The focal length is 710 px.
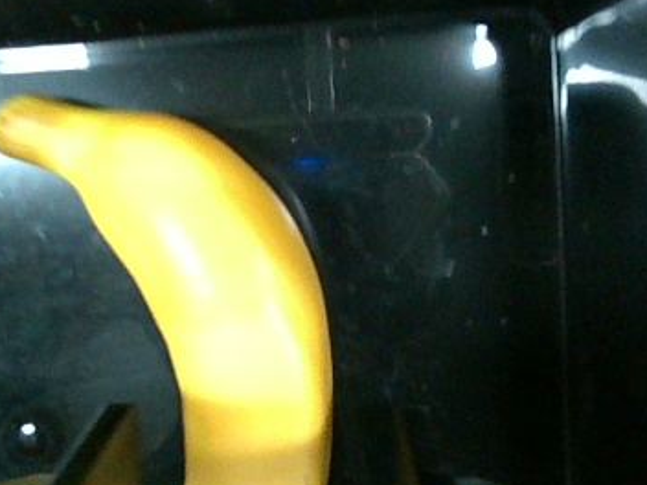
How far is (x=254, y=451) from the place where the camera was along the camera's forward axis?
15.3 centimetres

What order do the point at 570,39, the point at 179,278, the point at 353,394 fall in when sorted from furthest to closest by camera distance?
the point at 353,394, the point at 570,39, the point at 179,278

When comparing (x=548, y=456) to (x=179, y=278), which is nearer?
(x=179, y=278)

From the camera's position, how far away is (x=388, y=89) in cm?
18.2

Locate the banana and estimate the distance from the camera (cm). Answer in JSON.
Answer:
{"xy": [239, 300], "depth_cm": 15.0}

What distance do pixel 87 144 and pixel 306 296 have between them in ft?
0.20

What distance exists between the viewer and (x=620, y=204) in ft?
0.52

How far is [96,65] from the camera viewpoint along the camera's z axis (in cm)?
18.3

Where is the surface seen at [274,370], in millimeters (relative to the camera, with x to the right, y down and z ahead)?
(-10, 27, 151)

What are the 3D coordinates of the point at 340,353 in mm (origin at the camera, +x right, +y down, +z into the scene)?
(5, 30, 194)

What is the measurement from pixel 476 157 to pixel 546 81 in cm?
2.6

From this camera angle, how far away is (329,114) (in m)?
0.18

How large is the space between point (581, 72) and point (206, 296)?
0.10 meters

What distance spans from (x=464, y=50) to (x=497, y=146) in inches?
1.03

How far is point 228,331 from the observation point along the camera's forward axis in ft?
0.49

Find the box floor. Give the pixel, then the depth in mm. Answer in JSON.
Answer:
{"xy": [451, 225], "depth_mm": 188}

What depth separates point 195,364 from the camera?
0.15 meters

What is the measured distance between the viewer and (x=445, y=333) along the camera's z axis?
19.2cm

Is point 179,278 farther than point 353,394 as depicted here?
No
